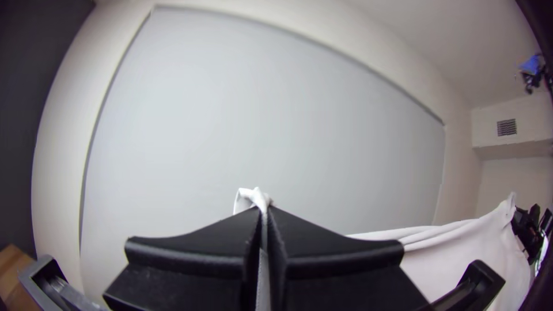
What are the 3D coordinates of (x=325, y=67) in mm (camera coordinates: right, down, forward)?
(268, -394, 773)

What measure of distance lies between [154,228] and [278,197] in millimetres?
498

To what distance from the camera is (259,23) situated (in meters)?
0.76

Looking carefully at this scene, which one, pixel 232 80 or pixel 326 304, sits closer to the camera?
pixel 326 304

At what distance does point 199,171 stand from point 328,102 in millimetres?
569

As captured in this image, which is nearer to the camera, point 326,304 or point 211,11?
point 326,304

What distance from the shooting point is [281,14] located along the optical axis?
76.1 cm

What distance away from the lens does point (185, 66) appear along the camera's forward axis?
0.70 meters

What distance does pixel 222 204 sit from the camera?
69.4 centimetres

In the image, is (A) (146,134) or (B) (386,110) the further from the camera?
(B) (386,110)

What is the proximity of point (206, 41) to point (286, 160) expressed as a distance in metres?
0.60

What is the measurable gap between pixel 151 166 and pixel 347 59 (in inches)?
37.79

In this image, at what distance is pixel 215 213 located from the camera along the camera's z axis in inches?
27.14

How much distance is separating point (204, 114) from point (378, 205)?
2.702ft

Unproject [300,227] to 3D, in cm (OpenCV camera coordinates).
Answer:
(1.3, 2.4, 6.5)

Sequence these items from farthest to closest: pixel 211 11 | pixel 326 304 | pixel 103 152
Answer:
1. pixel 211 11
2. pixel 103 152
3. pixel 326 304

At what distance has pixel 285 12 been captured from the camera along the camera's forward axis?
76.5 cm

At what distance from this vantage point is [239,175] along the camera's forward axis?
708mm

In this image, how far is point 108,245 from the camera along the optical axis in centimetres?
61.4

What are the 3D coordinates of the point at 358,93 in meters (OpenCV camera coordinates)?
(0.420, -0.285, 0.783)

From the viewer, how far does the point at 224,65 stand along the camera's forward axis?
72.2 cm

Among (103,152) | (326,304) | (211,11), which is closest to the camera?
(326,304)

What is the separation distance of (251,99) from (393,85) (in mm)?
732
